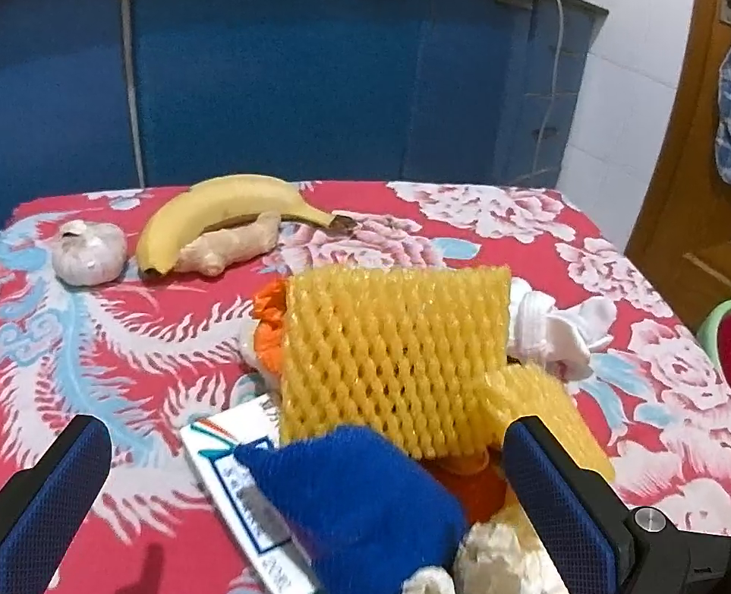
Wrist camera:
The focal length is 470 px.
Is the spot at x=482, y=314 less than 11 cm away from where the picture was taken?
No
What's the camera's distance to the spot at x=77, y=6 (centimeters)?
34.8 cm or so.
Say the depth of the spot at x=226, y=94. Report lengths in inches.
21.1 in from the camera.
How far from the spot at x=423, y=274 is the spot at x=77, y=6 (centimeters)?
46.7 cm
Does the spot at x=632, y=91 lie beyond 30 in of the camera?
Yes
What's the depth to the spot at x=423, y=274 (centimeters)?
Looks like 16.3 cm.
